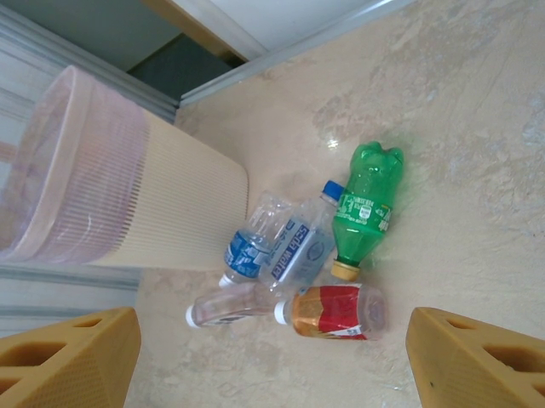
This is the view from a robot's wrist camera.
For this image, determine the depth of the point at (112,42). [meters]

3.103

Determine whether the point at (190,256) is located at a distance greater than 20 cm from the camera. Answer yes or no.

yes

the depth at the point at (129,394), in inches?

26.5

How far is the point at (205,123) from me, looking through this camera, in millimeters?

757

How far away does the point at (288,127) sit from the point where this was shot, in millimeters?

568

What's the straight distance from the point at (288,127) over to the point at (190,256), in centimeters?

26.5

